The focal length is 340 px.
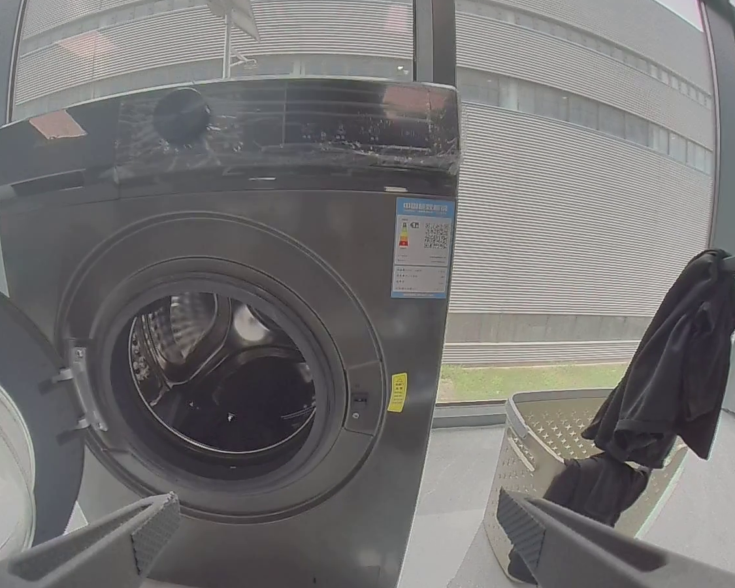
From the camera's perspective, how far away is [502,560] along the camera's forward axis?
1.907 ft

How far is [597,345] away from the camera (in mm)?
1238

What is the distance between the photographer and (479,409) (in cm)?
117.1

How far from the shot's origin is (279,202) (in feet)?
1.133

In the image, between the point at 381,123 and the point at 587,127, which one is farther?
the point at 587,127

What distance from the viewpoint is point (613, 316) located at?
3.999 ft

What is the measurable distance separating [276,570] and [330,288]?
0.517 m

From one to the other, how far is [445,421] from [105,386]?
104.8cm

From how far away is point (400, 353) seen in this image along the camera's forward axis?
0.404 meters

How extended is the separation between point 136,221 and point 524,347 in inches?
48.23

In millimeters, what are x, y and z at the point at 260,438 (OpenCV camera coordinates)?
(-175, 239, 511)

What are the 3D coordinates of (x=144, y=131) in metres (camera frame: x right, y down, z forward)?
(-0.233, -0.181, 0.302)

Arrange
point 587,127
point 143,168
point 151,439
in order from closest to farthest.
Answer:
1. point 143,168
2. point 151,439
3. point 587,127

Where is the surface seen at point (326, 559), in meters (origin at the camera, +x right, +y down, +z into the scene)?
(-0.060, 0.454, 0.477)

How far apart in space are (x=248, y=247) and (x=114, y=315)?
0.197m

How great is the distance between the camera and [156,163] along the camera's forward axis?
0.310 m

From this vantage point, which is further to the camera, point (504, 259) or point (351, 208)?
point (504, 259)

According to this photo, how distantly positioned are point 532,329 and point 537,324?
0.025 metres

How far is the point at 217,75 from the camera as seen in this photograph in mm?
858

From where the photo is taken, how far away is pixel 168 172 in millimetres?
316

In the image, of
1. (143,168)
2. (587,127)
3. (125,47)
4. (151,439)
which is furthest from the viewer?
(587,127)

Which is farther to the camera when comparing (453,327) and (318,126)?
(453,327)

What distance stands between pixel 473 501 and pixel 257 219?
2.875 ft
